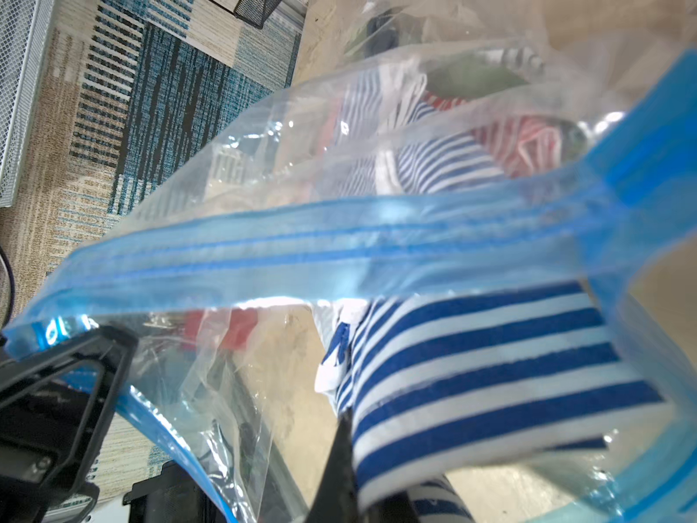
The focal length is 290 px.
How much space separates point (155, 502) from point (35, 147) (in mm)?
518

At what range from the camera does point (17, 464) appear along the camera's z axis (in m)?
0.137

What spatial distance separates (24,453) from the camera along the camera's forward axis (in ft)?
0.458

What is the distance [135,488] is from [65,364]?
1.057 feet

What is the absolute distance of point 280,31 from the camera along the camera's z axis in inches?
25.30

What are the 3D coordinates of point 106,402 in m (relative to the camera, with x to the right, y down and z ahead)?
(-0.117, 0.063, 0.147)

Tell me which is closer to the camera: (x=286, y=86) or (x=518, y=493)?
(x=518, y=493)

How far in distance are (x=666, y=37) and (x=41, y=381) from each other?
0.339 metres

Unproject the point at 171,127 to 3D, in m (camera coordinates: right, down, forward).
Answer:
(-0.334, -0.237, 0.569)

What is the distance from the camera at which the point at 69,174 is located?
505 mm

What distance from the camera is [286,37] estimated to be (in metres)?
0.652

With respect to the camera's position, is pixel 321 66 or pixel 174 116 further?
pixel 174 116

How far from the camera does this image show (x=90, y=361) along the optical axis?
139mm

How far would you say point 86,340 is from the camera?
0.136 m

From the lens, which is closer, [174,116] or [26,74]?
[26,74]

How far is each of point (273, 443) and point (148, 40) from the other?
66.0cm

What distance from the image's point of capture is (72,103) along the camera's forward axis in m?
0.493
